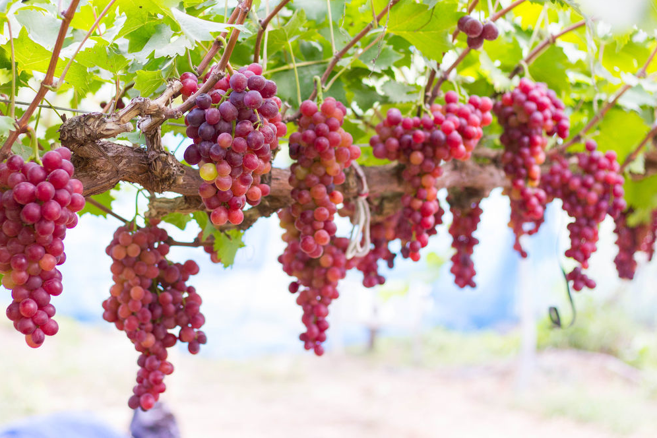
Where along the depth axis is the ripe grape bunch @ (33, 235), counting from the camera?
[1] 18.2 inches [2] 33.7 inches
2
